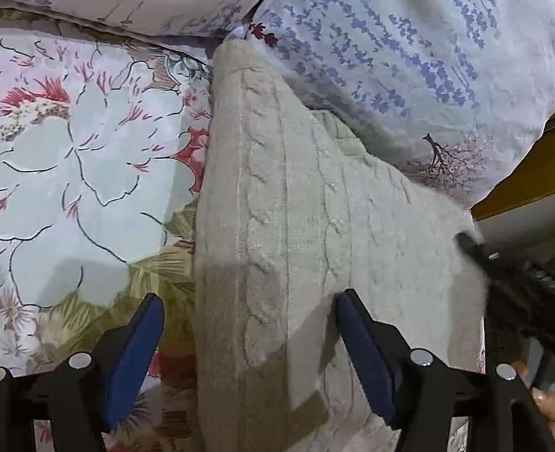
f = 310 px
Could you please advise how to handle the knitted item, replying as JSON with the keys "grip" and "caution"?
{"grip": "pinch a thick fold gently", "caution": "avoid snagging or stretching the yarn"}

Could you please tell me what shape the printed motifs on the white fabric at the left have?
Flowers on branching stems

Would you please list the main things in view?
Beige knit fabric, floral-print fabric, dark gripper parts

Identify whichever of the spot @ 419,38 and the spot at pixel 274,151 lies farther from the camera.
It would be the spot @ 419,38.

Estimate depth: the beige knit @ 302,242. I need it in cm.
It's roughly 12.3 cm from the lens.

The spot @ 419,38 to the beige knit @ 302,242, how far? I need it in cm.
~16.0 cm

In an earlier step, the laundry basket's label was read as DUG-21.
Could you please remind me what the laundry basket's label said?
The laundry basket's label said DUG-21.

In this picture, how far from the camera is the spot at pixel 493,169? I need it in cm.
Maybe 28.7 cm.

